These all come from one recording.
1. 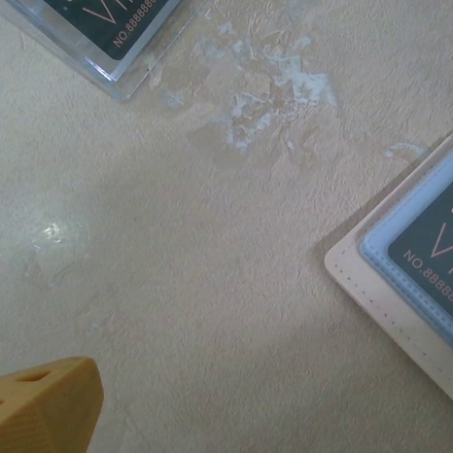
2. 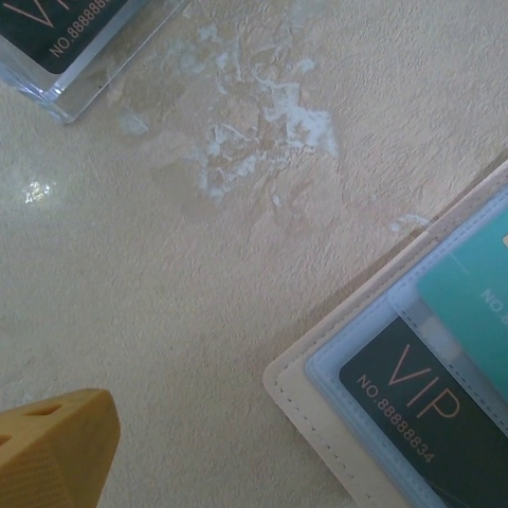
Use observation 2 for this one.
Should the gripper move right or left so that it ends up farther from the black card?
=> left
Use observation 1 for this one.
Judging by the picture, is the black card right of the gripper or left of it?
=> left
